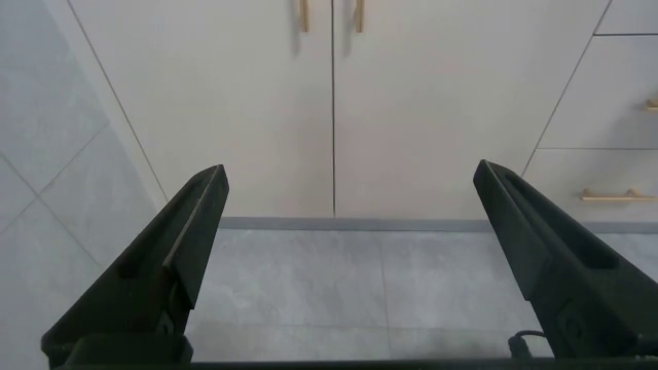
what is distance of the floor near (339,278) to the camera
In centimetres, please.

82.6

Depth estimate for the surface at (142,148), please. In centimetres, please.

66.5

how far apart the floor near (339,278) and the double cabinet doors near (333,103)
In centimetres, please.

44.1

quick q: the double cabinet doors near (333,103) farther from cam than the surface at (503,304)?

no

